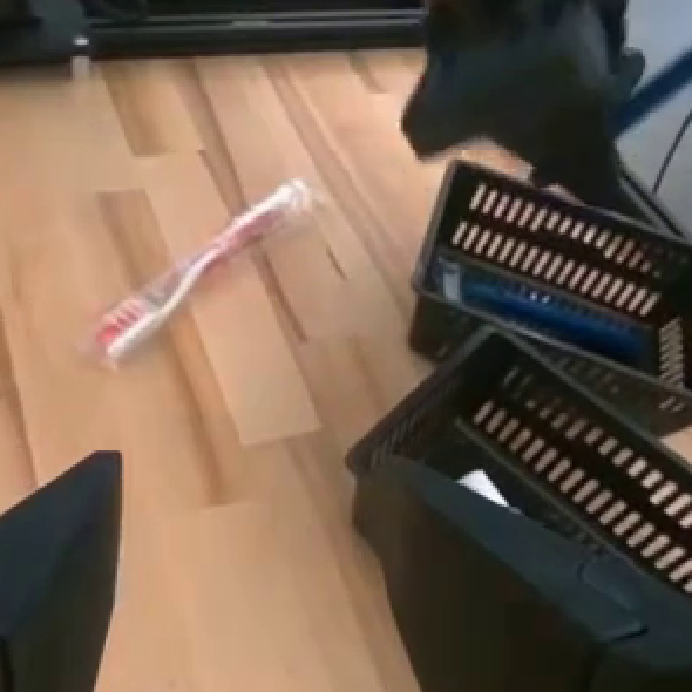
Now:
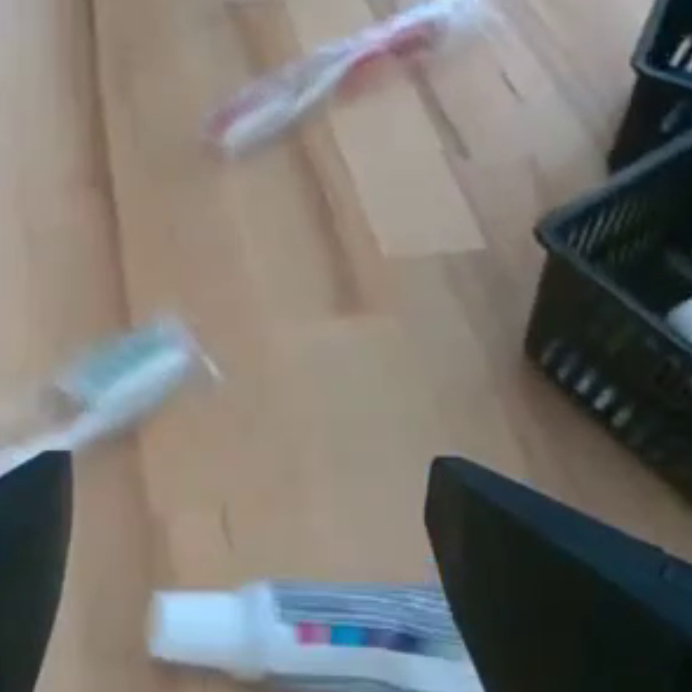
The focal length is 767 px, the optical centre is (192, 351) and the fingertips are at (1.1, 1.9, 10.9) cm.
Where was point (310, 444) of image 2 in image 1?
[199, 630]
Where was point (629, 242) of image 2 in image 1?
[429, 422]
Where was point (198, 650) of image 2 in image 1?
out of view
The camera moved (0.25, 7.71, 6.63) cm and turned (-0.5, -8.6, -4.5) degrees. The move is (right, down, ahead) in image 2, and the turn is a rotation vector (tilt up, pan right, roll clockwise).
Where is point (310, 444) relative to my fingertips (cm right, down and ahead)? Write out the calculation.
Match in image 1: (199, 630)
Lens distortion: small
Corrected for the turn = (199, 630) rotated by (0.5, 8.6, 4.5) degrees = (293, 630)
Parallax in y = 630 - 444 = 186 px
Pixels from centre = 630 - 351 = 279 px
Depth = (focal length * move down - pixels from centre * move ahead) / parallax = (767 * 7.71 - 279 * 6.63) / 186 = (5913.57 - 1849.77) / 186 = 4063.8 / 186 = 21.8 cm
Right of the camera = (x - centre x) * depth / focal length = (310 - 192) * 21.8 / 767 = 3.4 cm
Down from the camera = (y - centre y) * depth / focal length = (444 - 351) * 21.8 / 767 = 2.6 cm
From the fingertips = (right, down, depth) - fingertips = (3.4, 2.6, 21.8) - (1.1, 1.9, 10.9) = (2.3, 0.7, 10.9) cm
Between the fingers? no
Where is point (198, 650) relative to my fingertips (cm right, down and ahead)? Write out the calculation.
Match in image 1: out of view, so can't triangulate
Depth by eye ~ 17.2 cm
Right of the camera = (x - centre x) * depth / focal length = (198 - 192) * 17.2 / 767 = 0.1 cm
Down from the camera = (y - centre y) * depth / focal length = (650 - 351) * 17.2 / 767 = 6.7 cm
From the fingertips = (right, down, depth) - fingertips = (0.1, 6.7, 17.2) - (1.1, 1.9, 10.9) = (-1.0, 4.8, 6.3) cm
Between the fingers? no
